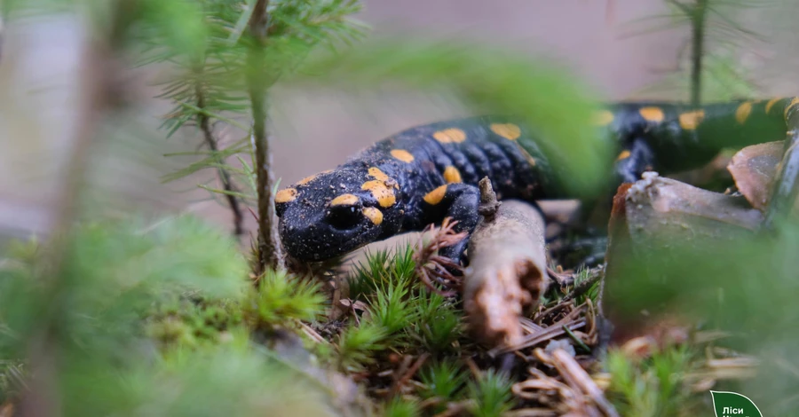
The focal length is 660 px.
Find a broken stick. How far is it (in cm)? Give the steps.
Position in the image: (504, 267)
Endpoints: (494, 345), (511, 200)
Size in pixels = sqrt((511 - 494)^2 + (345 - 200)^2) = 146 px
Physical size: about 2.7 cm
Distance = focal length * physical size / size in pixels = 660 * 2.7 / 146 = 12.2 cm
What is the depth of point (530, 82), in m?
0.081
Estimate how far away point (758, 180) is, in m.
0.127
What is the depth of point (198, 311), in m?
0.125
